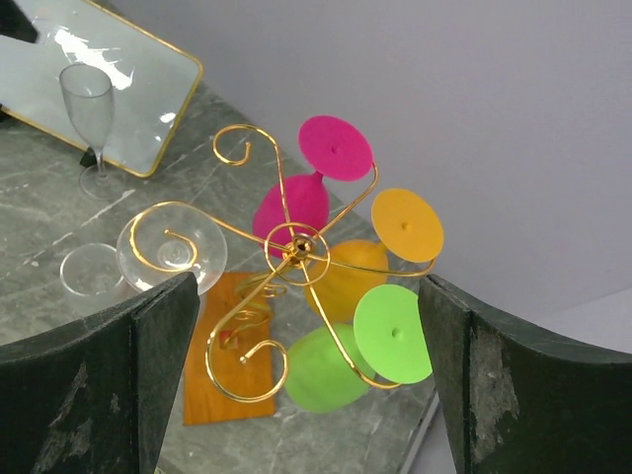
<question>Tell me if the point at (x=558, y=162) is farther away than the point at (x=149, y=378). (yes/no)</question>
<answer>Yes</answer>
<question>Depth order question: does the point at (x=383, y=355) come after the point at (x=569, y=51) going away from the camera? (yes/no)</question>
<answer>No</answer>
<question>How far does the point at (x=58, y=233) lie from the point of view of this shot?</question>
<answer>55.6 cm</answer>
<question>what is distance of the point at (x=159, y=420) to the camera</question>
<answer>11.5 cm</answer>
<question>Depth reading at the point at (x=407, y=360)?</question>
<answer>28.5 cm</answer>
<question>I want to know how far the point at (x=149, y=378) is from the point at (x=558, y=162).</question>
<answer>54.2 cm</answer>
